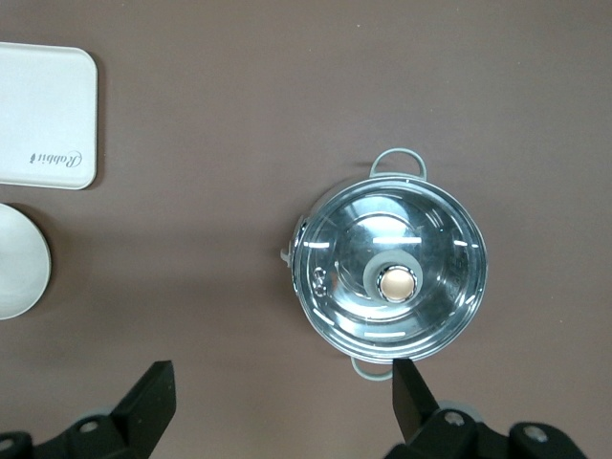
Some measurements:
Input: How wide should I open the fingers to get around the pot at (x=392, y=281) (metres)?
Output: Around 0.239m
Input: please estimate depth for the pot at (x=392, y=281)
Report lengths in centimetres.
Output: Around 41.6cm
